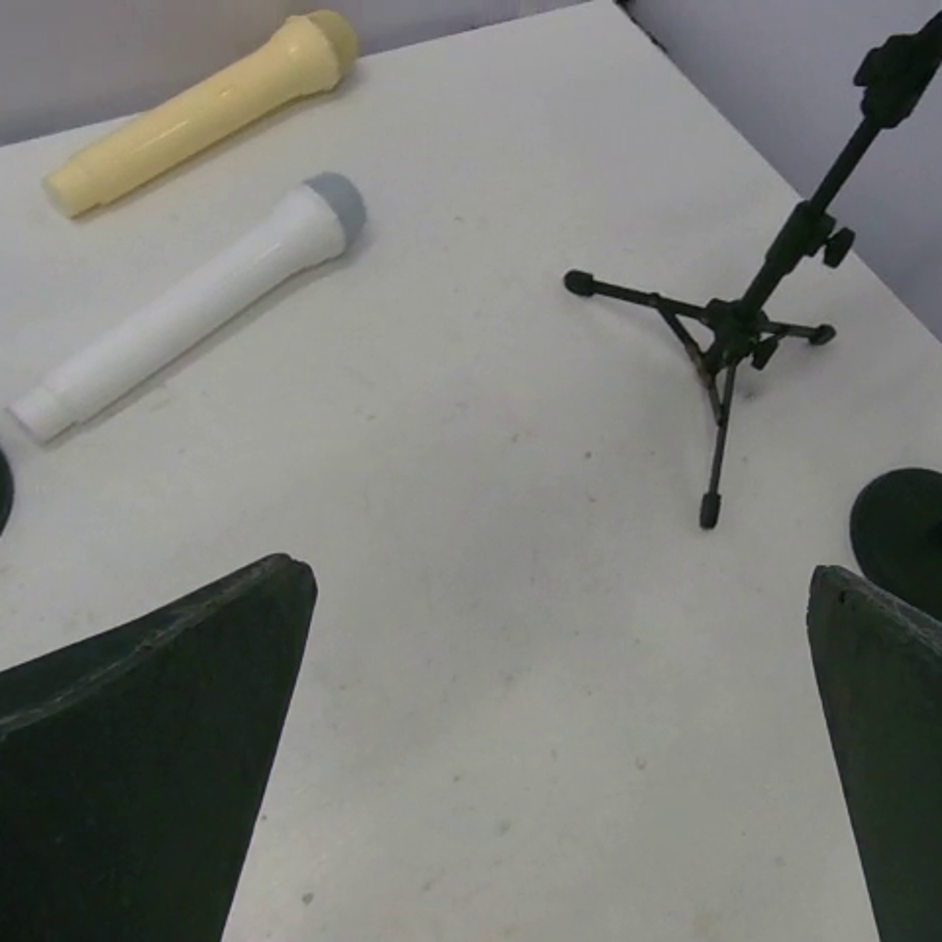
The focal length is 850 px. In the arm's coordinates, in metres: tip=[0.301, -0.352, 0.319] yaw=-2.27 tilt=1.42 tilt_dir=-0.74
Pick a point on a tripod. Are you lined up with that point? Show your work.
Tripod: pixel (897, 67)
Where the gripper would land if it went straight down: (396, 828)
Error right in the image ≈ 0.151 m
Error up in the image ≈ 0.272 m
Image right, in the arm's axes = (cos(yaw), sin(yaw)) = (cos(-2.27), sin(-2.27)) = (-0.644, -0.765)
Image up, in the arm's axes = (-sin(yaw), cos(yaw)) = (0.765, -0.644)
Move = error right × image right + error up × image up = 0.151 × (-0.644, -0.765) + 0.272 × (0.765, -0.644) = (0.111, -0.291) m
Target = tip + move = (0.301, -0.352) + (0.111, -0.291) = (0.412, -0.643) m
Distance to move = √(0.111² + (-0.291)²) = 0.311 m
Lined up (within 0.02 m)? 0.311 ≥ 0.02, so no
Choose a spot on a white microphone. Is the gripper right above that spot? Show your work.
White microphone: pixel (309, 230)
Where the gripper would land if it went straight down: (396, 828)
Error right in the image ≈ -0.096 m
Error up in the image ≈ 0.322 m
Image right, in the arm's axes = (cos(yaw), sin(yaw)) = (cos(-2.27), sin(-2.27)) = (-0.644, -0.765)
Image up, in the arm's axes = (-sin(yaw), cos(yaw)) = (0.765, -0.644)
Move = error right × image right + error up × image up = -0.096 × (-0.644, -0.765) + 0.322 × (0.765, -0.644) = (0.308, -0.134) m
Target = tip + move = (0.301, -0.352) + (0.308, -0.134) = (0.609, -0.486) m
Distance to move = √(0.308² + (-0.134)²) = 0.336 m
Lined up (within 0.02 m)? 0.336 ≥ 0.02, so no
